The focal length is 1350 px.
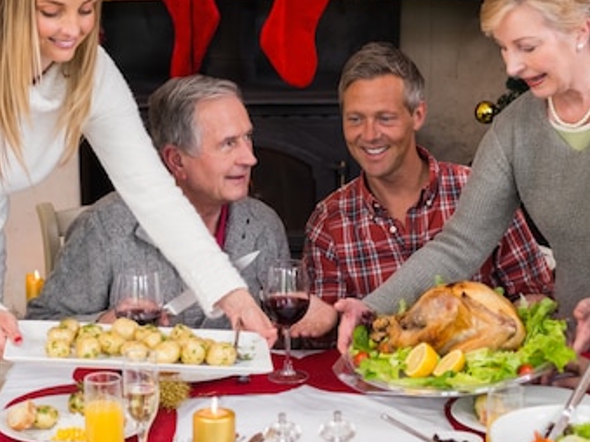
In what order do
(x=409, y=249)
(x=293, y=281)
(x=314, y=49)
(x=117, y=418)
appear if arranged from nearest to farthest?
(x=117, y=418)
(x=293, y=281)
(x=409, y=249)
(x=314, y=49)

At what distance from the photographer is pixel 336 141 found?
4663 mm

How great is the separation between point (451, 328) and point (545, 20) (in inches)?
21.5

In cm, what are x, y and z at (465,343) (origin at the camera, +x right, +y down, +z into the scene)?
(26, 19, 209)

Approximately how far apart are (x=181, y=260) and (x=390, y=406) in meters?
0.53

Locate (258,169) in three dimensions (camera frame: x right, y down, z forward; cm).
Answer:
(-13, -18, 473)

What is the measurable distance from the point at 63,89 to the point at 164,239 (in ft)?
1.07

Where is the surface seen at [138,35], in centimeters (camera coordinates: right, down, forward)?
(-55, -65, 476)

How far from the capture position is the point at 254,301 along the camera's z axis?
248 cm

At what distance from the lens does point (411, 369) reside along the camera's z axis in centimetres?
202

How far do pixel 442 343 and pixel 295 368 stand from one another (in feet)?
1.07

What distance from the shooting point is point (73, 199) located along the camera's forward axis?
15.4ft

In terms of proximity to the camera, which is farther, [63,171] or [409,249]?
[63,171]

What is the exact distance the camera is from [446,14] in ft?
15.8

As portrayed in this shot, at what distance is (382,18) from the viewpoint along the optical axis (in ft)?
15.7

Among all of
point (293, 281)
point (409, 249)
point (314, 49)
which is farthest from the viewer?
point (314, 49)

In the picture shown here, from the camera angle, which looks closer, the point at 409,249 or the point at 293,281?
the point at 293,281

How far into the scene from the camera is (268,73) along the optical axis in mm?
4771

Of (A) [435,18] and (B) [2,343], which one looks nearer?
(B) [2,343]

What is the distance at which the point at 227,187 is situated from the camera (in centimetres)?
261

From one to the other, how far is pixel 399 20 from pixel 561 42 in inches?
102

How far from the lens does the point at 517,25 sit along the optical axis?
2.24m

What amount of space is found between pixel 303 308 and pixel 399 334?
0.16 m
